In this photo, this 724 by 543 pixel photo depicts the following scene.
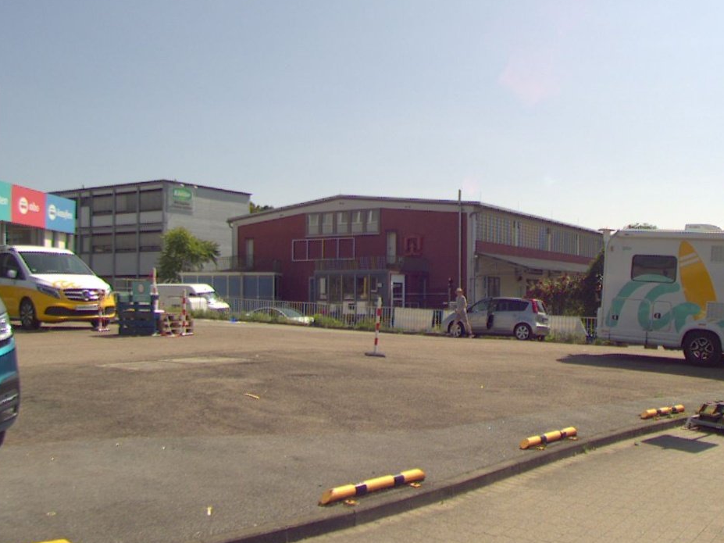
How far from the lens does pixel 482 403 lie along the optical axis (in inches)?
332

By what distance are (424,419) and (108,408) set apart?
2.93 metres

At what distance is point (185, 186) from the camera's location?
68.7 m

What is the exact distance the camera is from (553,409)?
27.7ft

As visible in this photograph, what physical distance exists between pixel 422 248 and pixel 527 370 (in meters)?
39.4

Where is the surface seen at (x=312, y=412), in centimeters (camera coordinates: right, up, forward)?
(-47, -130, 745)

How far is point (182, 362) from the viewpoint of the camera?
9695 mm

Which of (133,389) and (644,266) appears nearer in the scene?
(133,389)

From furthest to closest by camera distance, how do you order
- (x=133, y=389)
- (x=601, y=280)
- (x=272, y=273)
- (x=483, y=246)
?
(x=272, y=273) > (x=483, y=246) > (x=601, y=280) > (x=133, y=389)

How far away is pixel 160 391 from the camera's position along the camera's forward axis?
7805 mm

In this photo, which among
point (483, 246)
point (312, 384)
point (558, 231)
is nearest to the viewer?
point (312, 384)

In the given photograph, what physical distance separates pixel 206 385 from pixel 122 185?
213ft

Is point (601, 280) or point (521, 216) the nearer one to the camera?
point (601, 280)

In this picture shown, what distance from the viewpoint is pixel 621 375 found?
12342 mm

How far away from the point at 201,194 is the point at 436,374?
203 feet

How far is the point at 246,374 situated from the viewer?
9107 millimetres

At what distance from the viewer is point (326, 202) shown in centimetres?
5657

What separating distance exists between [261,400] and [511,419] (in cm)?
251

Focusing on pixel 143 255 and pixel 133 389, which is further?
pixel 143 255

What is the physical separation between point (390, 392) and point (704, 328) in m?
9.22

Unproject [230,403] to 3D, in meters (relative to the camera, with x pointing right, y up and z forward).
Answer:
(-1.26, -1.23, 7.51)

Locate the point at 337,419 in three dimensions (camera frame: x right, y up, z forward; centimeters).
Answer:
(-22, -134, 729)

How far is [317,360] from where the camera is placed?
10551mm
